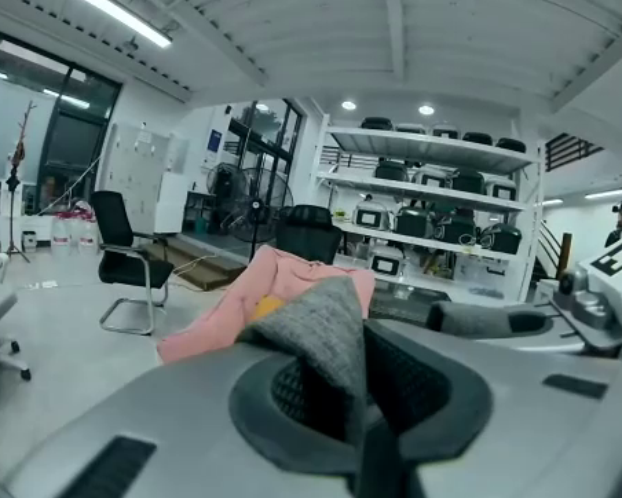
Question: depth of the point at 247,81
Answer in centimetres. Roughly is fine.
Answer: 268 centimetres

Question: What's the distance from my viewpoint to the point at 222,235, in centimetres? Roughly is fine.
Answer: 426 centimetres

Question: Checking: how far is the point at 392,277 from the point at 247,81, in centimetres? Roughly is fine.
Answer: 352 centimetres

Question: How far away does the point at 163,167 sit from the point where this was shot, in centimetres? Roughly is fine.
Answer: 310 centimetres

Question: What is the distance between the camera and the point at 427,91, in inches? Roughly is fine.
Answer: 65 inches

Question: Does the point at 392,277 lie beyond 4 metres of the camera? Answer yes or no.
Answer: No

